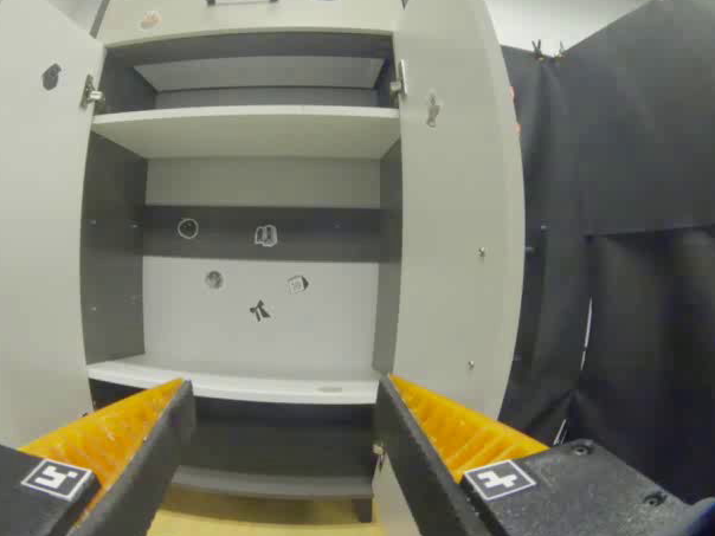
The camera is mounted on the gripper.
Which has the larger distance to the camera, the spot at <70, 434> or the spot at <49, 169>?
The spot at <49, 169> sits farther back.
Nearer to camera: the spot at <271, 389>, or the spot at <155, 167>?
The spot at <271, 389> sits closer.
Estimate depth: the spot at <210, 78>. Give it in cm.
63.1 cm.
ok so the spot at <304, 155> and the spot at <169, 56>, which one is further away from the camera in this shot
The spot at <304, 155>, by depth.
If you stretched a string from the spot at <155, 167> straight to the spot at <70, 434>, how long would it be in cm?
Roughly 76.8 cm in a straight line.
